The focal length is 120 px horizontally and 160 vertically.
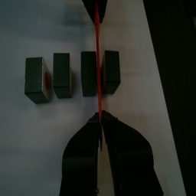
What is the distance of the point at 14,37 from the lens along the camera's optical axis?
180 millimetres

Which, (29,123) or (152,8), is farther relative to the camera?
(152,8)

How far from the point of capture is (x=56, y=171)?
0.148 meters

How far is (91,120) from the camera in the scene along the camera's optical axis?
117 millimetres

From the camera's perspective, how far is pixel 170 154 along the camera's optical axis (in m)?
0.168

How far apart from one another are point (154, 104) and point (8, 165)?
0.208 meters

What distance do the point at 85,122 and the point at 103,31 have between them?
0.121m

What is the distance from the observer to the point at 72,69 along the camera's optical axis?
17.9 cm

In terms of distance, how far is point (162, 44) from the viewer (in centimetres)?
20.8

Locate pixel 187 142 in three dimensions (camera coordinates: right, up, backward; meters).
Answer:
(0.133, -0.048, -0.175)

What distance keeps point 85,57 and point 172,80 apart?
149 millimetres

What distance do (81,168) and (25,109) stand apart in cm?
12.8

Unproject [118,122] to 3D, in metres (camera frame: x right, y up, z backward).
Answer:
(0.019, -0.015, -0.109)

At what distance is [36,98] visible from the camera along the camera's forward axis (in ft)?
0.473

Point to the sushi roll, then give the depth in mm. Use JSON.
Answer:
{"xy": [63, 75], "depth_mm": 137}

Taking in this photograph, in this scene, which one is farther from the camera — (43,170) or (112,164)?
(43,170)

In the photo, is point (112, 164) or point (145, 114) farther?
point (145, 114)

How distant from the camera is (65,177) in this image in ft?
0.228
